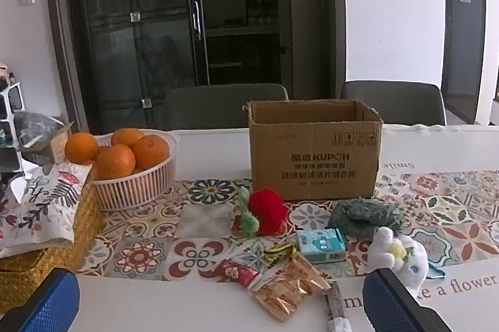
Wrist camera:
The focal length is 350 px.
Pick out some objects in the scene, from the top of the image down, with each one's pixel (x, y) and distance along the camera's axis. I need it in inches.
orange fruit: [127, 136], 27.0 in
orange fruit: [81, 147], 27.4 in
cardboard box: [325, 149], 22.7 in
orange fruit: [151, 150], 25.3 in
cardboard box: [52, 150], 71.3 in
orange fruit: [116, 161], 23.9 in
white plastic basket: [130, 192], 24.8 in
red knitted flower: [272, 213], 21.0 in
dark green cloth: [357, 218], 20.7 in
blue tissue pack: [327, 245], 18.8 in
white plush toy: [405, 256], 15.7 in
red snack packet: [227, 270], 18.5 in
brown snack bag: [281, 295], 16.0 in

